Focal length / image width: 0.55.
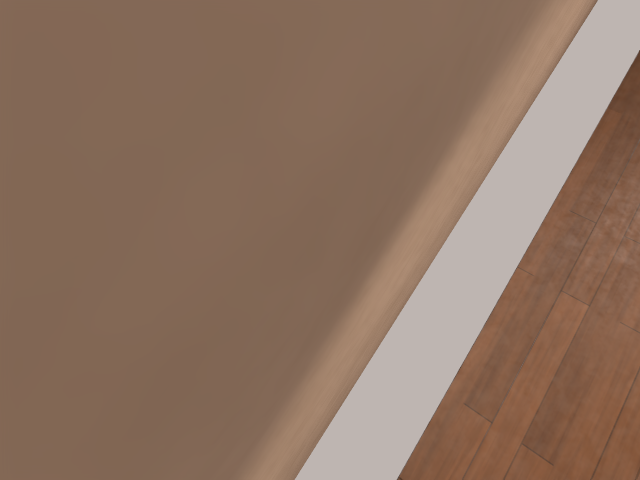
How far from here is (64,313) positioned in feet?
0.209

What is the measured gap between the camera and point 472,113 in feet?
1.126

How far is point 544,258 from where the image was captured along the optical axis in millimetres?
1753

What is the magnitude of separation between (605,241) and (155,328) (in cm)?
218.4

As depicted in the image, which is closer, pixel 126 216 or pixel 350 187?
pixel 126 216

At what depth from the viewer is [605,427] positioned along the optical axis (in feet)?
4.851

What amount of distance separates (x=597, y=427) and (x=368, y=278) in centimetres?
174.9

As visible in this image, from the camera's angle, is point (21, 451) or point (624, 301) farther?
point (624, 301)

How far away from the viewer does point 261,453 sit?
1.143 ft

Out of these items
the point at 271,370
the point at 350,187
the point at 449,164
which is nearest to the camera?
the point at 350,187

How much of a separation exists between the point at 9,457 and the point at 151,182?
6.2 cm

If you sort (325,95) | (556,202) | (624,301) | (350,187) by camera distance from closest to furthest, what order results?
1. (325,95)
2. (350,187)
3. (624,301)
4. (556,202)

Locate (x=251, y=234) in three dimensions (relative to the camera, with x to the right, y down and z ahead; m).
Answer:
(-0.020, -0.002, 0.106)

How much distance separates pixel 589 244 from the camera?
1.749 meters

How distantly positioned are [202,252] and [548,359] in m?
1.905

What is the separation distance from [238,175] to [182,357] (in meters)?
0.061

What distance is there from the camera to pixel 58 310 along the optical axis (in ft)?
0.205

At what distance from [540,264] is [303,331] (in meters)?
1.865

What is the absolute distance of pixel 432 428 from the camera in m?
1.559

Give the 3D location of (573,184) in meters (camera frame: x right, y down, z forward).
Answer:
(1.317, -0.288, 1.868)

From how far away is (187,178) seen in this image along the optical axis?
7.2 cm

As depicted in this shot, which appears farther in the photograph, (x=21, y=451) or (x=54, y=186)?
(x=21, y=451)

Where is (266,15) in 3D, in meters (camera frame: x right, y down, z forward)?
(-0.010, -0.042, 0.067)
